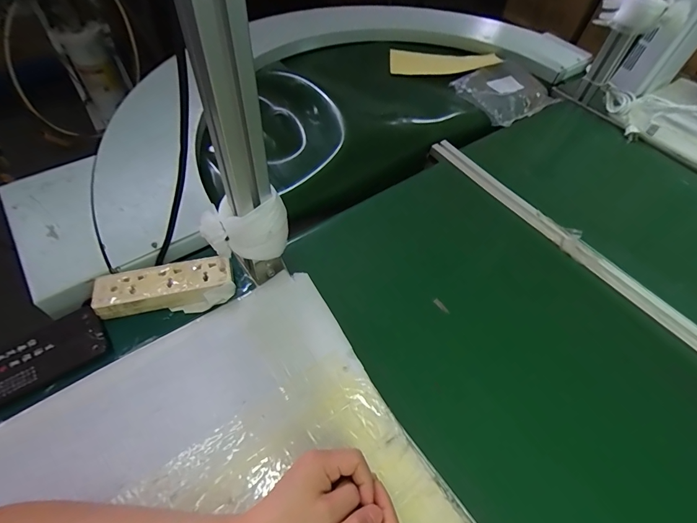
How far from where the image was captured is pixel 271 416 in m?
0.427

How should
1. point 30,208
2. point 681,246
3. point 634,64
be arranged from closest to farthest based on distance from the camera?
point 30,208, point 681,246, point 634,64

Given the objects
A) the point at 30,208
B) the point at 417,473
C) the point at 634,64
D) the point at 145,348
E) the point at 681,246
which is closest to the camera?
the point at 417,473

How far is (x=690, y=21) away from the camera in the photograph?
80.4cm

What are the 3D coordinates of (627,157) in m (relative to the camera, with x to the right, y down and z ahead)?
(0.627, -0.233, 0.843)

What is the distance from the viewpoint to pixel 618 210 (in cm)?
86.5

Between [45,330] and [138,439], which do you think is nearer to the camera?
[138,439]

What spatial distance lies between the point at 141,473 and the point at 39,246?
1.200 ft

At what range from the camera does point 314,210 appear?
0.688 metres

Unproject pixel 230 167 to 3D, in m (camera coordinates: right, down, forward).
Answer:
(-0.122, -0.097, 0.388)

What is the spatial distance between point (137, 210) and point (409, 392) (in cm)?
50.1

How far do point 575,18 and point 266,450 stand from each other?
2247 mm

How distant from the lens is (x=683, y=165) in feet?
2.591

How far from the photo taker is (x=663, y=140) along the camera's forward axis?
31.81 inches

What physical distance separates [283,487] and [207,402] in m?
0.150

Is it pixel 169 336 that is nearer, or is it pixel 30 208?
pixel 169 336

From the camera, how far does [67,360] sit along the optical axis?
454mm

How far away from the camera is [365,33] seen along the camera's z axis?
40.13 inches

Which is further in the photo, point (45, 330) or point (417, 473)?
point (45, 330)

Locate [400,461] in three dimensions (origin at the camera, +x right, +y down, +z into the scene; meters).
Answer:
(0.057, 0.218, 0.408)

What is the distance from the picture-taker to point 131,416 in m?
0.419

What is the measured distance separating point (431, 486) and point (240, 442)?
21.2 centimetres

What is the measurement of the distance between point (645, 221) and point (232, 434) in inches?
36.92
